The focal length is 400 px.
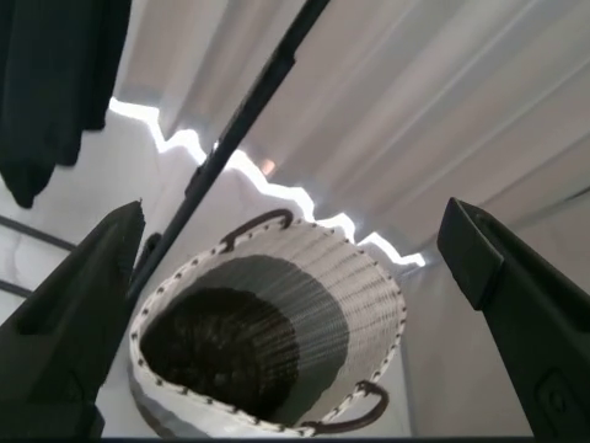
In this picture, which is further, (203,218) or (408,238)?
(408,238)

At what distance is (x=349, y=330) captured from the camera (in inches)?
33.91

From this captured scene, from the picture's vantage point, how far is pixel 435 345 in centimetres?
127.3

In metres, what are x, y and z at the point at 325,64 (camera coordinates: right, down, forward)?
(0.081, -0.431, 1.100)

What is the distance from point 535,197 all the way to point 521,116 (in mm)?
296

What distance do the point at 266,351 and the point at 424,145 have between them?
0.771 metres

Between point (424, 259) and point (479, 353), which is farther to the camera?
point (424, 259)

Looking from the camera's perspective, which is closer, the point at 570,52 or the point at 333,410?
the point at 333,410

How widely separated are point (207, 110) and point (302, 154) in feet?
1.132

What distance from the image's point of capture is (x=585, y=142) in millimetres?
1172

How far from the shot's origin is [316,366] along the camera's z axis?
0.864 m

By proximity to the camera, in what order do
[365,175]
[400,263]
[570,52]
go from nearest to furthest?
[570,52]
[365,175]
[400,263]

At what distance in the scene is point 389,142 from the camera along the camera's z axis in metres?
1.256

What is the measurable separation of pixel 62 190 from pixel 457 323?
3.922ft

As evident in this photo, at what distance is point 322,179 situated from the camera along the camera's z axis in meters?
1.411

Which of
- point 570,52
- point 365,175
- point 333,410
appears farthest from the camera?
point 365,175

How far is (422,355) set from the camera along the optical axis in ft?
4.247

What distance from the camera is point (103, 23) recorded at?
0.894 feet

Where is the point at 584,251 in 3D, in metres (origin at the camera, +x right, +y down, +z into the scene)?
(0.749, 0.078, 1.084)

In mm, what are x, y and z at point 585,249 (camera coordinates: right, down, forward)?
(753, 72, 1085)

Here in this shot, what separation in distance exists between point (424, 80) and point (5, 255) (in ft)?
3.685

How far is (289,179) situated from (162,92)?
512mm

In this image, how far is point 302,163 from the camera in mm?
1372
